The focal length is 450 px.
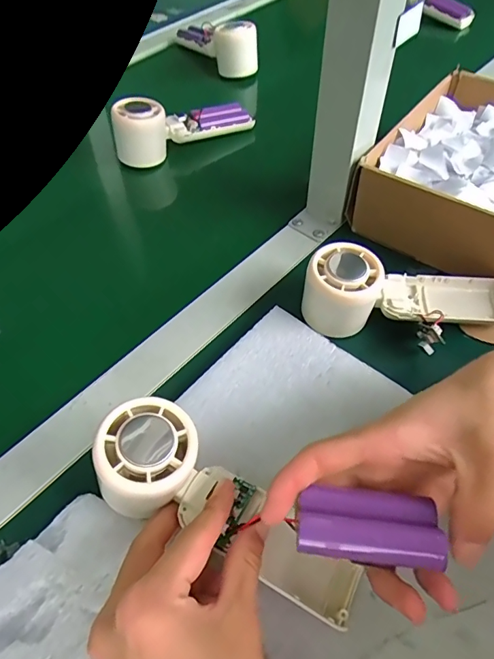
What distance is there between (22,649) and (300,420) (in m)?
0.20

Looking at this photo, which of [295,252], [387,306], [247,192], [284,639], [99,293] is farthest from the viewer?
[99,293]

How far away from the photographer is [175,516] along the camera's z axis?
0.834 feet

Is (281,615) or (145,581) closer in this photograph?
(145,581)

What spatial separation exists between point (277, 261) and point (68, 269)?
67.1 centimetres

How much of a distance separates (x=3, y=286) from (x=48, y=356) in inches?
6.68

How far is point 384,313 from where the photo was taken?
0.35 metres

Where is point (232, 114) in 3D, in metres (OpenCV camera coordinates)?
(-0.017, -0.257, 0.541)

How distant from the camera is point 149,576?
0.648 feet

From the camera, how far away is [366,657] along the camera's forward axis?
23.6 centimetres

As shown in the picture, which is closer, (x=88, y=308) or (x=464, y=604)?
(x=464, y=604)

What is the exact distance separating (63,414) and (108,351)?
2.346 feet

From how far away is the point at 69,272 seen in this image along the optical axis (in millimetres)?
953

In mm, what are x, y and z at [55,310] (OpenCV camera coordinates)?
(-409, -40, 967)

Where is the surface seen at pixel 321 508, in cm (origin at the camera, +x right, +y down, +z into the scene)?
(3.6, 8.7, 22.0)

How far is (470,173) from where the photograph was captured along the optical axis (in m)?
0.40

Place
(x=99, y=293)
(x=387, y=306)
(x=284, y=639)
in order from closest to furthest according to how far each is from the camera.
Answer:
1. (x=284, y=639)
2. (x=387, y=306)
3. (x=99, y=293)

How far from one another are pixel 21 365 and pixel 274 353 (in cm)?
78.0

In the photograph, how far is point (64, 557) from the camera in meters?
0.27

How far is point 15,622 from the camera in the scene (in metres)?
0.25

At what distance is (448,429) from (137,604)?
0.16 metres

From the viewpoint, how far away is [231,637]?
0.20 metres

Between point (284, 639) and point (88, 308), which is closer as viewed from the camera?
point (284, 639)
